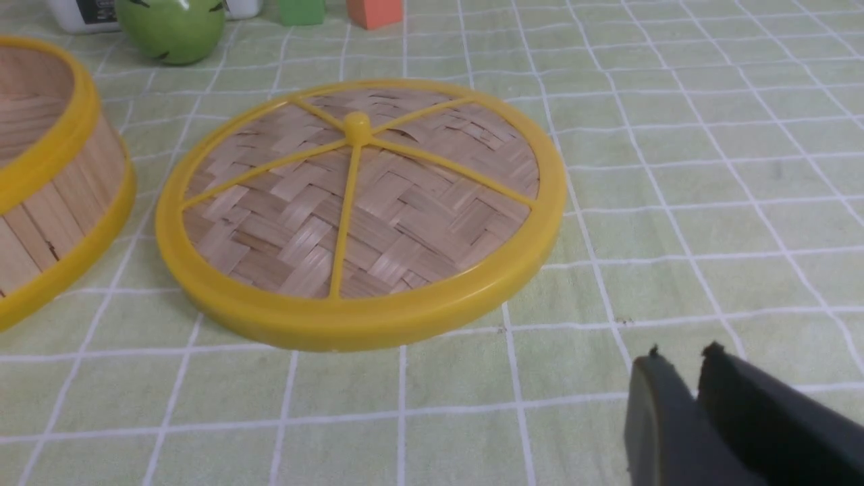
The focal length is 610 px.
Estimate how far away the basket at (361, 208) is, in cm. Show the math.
True size ~ 21.2 cm
Edge pixels: (157, 238), (565, 192)
Apparent size = sqrt((565 - 157)**2 + (238 - 192)**2) = 411 px
Depth = focal length * true size / apparent size = 610 * 21.2 / 411 = 31.5 cm
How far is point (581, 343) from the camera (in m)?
0.273
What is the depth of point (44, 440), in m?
0.249
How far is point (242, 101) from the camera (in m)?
0.445
